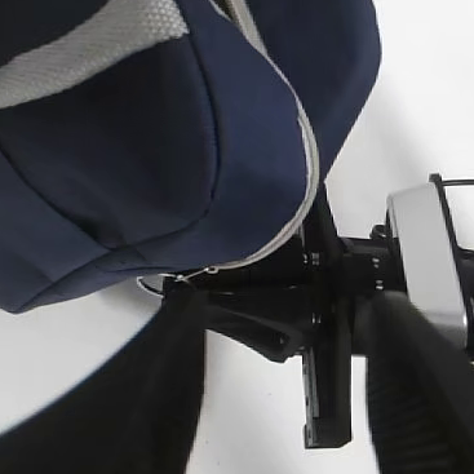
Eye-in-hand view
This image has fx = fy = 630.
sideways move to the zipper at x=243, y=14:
1.9 cm to the left
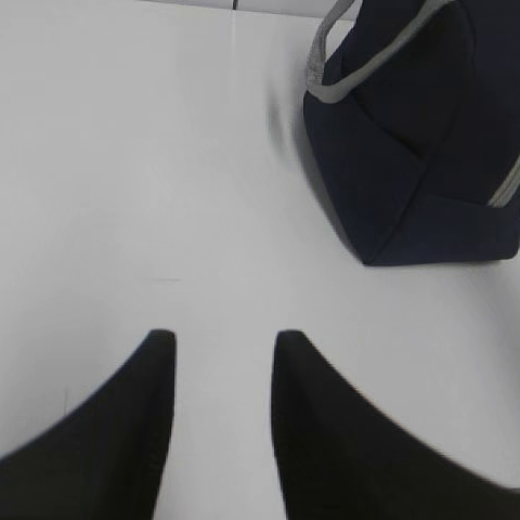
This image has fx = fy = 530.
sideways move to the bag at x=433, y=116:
13.5 cm to the right
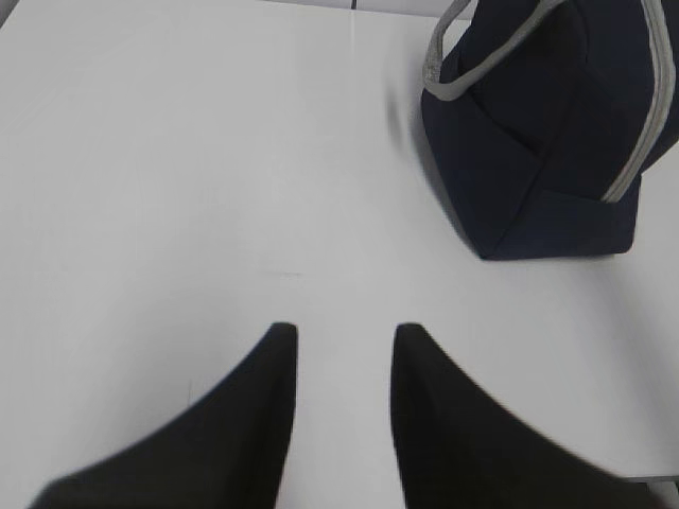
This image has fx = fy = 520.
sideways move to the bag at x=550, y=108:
13.5 cm to the right
